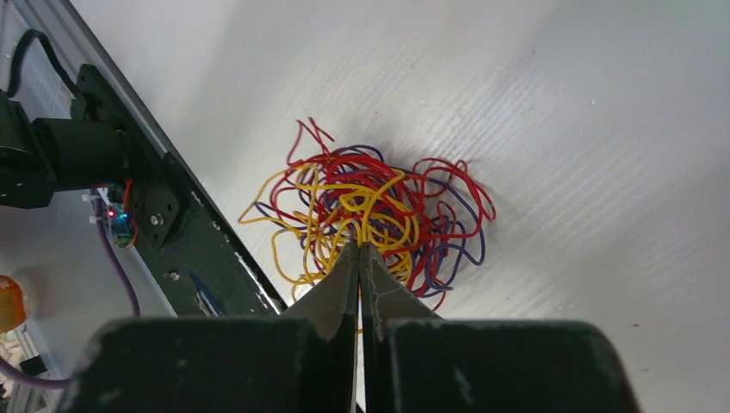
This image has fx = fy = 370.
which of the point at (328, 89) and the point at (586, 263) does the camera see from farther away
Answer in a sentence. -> It's the point at (328, 89).
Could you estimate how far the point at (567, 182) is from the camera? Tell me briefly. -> Roughly 16.9 centimeters from the viewpoint.
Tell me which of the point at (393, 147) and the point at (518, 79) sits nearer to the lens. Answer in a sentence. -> The point at (518, 79) is nearer the lens.
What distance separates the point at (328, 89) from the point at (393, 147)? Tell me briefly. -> Best guess: 5.8 centimeters.
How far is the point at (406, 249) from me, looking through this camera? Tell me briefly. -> About 19.4 centimeters from the camera.
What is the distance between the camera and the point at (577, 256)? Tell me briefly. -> Estimated at 17.1 centimeters.
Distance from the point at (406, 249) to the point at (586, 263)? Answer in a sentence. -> They're about 8.4 centimeters apart.
